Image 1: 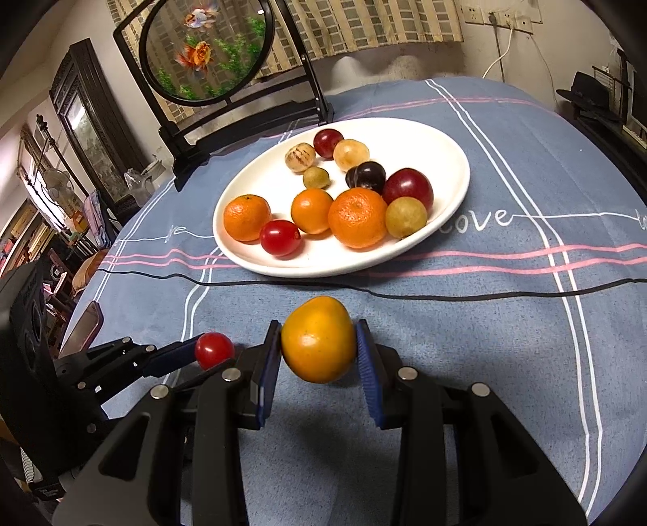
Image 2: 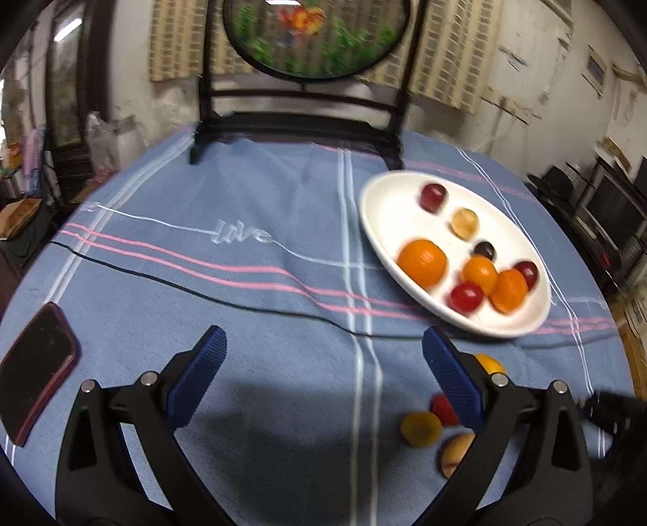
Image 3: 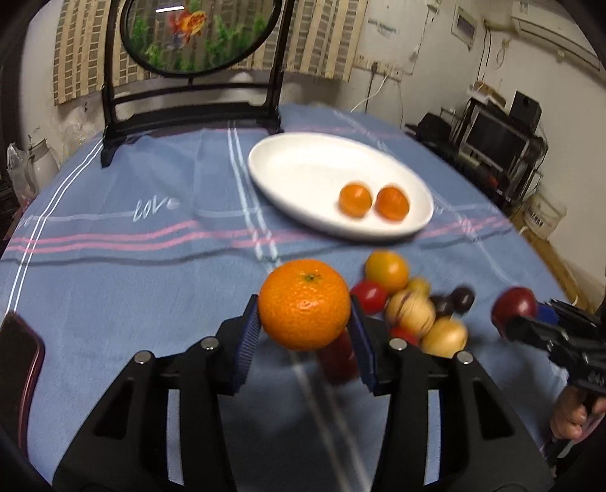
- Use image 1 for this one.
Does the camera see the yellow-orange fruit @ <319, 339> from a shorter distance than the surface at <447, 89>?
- yes
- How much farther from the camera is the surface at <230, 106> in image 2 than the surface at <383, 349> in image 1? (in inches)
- 32.0 in
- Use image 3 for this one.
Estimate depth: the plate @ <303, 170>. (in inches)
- about 12.8 in
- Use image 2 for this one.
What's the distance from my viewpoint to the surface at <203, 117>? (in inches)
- about 13.3 in
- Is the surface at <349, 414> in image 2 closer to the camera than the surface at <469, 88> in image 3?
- yes
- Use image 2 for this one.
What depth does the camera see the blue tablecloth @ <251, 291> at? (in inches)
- about 7.5 in
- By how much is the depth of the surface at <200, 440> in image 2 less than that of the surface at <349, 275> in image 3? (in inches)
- 3.9 in
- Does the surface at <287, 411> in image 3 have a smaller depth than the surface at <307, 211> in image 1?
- yes
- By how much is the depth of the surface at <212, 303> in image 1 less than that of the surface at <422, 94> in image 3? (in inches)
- 35.4 in
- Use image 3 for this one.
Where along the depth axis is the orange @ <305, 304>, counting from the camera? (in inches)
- about 3.7 in
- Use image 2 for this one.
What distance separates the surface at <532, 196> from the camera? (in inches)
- about 16.9 in
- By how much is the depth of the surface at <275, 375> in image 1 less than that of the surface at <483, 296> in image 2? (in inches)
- 3.3 in
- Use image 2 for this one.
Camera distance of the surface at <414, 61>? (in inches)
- about 11.7 in
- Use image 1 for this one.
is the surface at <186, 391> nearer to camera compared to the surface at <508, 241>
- yes
